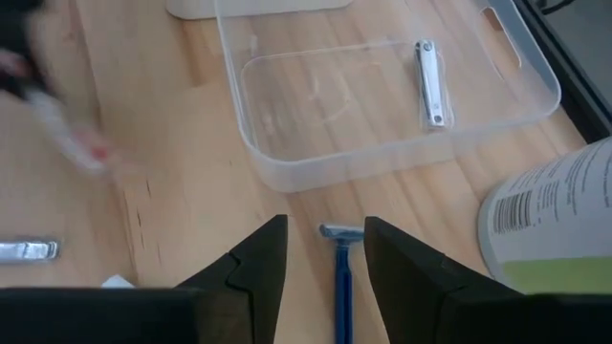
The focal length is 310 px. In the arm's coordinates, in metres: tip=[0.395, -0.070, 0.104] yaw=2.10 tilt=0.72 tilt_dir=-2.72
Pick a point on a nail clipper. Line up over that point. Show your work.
Nail clipper: at (427, 82)
Going straight down, the gripper lands at: (303, 257)
Gap right in the image ≈ 0.105 m
Gap up in the image ≈ 0.146 m
Image right, in the arm's axes = (cos(yaw), sin(yaw)) = (cos(2.10), sin(2.10)) = (-0.505, 0.863)
Image up, in the arm's axes = (-sin(yaw), cos(yaw)) = (-0.863, -0.505)
Move = gap right × image right + gap up × image up = 0.105 × (-0.505, 0.863) + 0.146 × (-0.863, -0.505) = (-0.179, 0.017) m
Target = tip + move = (0.395, -0.070) + (-0.179, 0.017) = (0.216, -0.053) m
Distance to move = √((-0.179)² + 0.017²) = 0.180 m
Lined up to begin with (within 0.02 m)? 0.180 ≥ 0.02, so no
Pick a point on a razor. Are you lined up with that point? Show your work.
Razor: at (341, 272)
Going straight down, the gripper lands at: (303, 257)
Gap right in the image ≈ 0.025 m
Gap up in the image ≈ -0.010 m
Image right, in the arm's axes = (cos(yaw), sin(yaw)) = (cos(2.10), sin(2.10)) = (-0.505, 0.863)
Image up, in the arm's axes = (-sin(yaw), cos(yaw)) = (-0.863, -0.505)
Move = gap right × image right + gap up × image up = 0.025 × (-0.505, 0.863) + (-0.010) × (-0.863, -0.505) = (-0.004, 0.027) m
Target = tip + move = (0.395, -0.070) + (-0.004, 0.027) = (0.391, -0.043) m
Distance to move = √((-0.004)² + 0.027²) = 0.027 m
Lined up (within 0.02 m)? 0.027 ≥ 0.02, so no
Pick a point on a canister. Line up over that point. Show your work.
Canister: at (555, 220)
Going straight down, the gripper lands at: (303, 257)
Gap right in the image ≈ 0.129 m
Gap up in the image ≈ 0.014 m
Image right, in the arm's axes = (cos(yaw), sin(yaw)) = (cos(2.10), sin(2.10)) = (-0.505, 0.863)
Image up, in the arm's axes = (-sin(yaw), cos(yaw)) = (-0.863, -0.505)
Move = gap right × image right + gap up × image up = 0.129 × (-0.505, 0.863) + 0.014 × (-0.863, -0.505) = (-0.077, 0.104) m
Target = tip + move = (0.395, -0.070) + (-0.077, 0.104) = (0.318, 0.034) m
Distance to move = √((-0.077)² + 0.104²) = 0.129 m
Lined up to begin with (within 0.02 m)? 0.129 ≥ 0.02, so no
